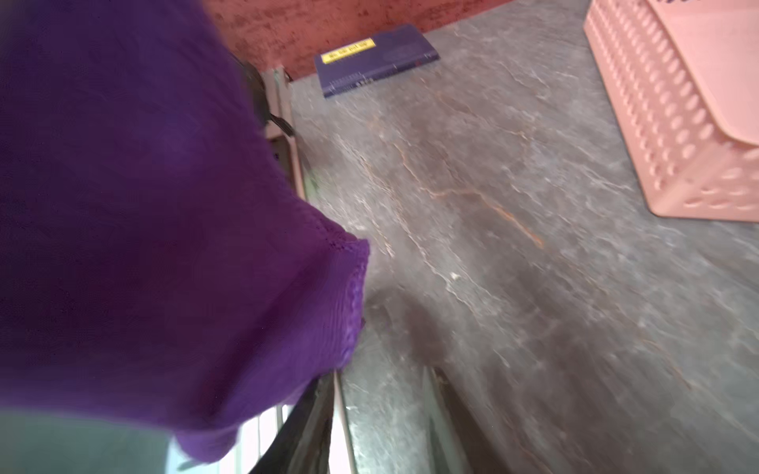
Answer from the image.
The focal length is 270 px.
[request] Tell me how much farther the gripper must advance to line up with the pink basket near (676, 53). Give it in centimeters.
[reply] 17.6
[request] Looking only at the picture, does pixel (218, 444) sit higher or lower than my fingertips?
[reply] Lower
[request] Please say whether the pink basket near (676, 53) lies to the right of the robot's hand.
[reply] Yep
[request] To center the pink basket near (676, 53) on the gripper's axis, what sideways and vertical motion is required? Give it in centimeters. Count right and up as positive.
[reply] [22.7, 11.2]
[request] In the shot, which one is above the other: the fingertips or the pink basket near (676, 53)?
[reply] The pink basket near (676, 53)
